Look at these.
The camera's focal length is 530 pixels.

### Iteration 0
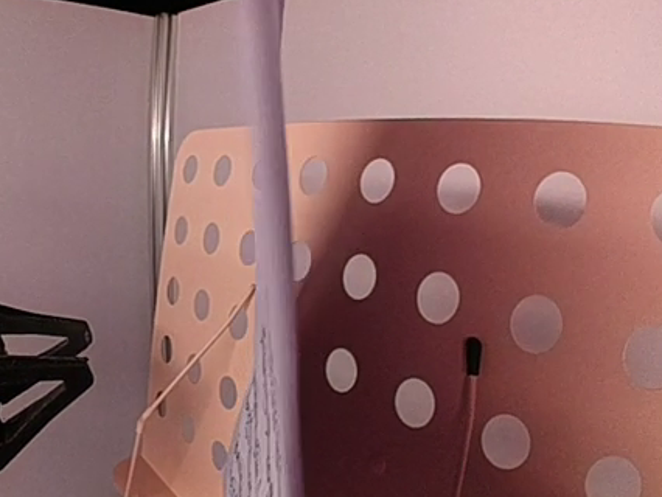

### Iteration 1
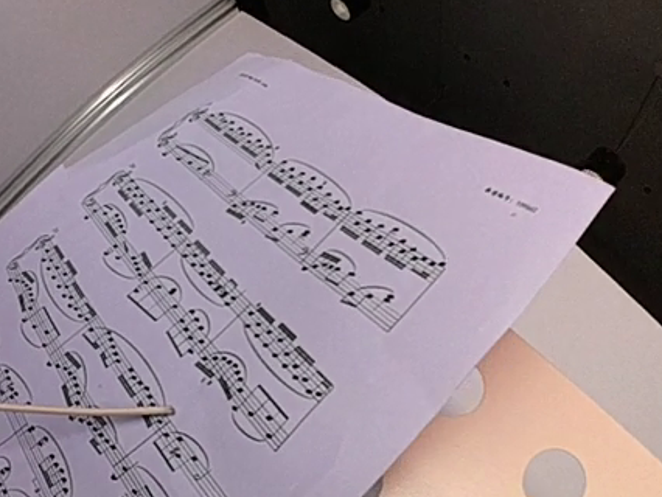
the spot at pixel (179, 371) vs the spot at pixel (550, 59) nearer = The spot at pixel (179, 371).
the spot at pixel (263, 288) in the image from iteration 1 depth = 17.8 cm.
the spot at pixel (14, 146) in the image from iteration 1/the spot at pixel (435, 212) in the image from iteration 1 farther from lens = The spot at pixel (14, 146) in the image from iteration 1.
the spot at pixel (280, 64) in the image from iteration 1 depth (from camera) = 25.1 cm.
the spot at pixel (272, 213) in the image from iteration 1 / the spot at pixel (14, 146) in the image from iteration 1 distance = 64.7 cm.
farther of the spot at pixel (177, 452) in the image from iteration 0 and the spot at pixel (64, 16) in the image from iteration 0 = The spot at pixel (64, 16) in the image from iteration 0.
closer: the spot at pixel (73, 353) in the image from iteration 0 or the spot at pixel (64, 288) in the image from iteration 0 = The spot at pixel (73, 353) in the image from iteration 0.
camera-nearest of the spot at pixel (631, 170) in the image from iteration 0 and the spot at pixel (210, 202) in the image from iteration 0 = The spot at pixel (631, 170) in the image from iteration 0.
